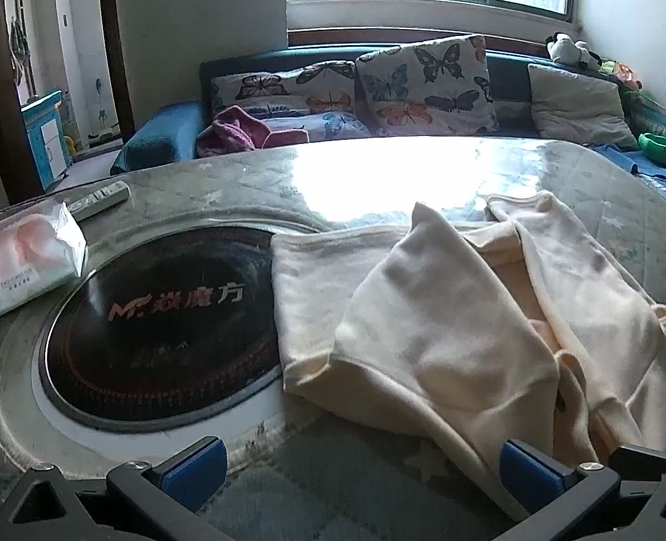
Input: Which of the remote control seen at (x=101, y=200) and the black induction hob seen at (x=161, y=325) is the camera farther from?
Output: The remote control
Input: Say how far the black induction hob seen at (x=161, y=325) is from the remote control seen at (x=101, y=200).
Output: About 277 millimeters
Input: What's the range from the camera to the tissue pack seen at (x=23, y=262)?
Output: About 310 millimeters
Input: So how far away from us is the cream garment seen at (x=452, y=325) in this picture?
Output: About 226 millimeters
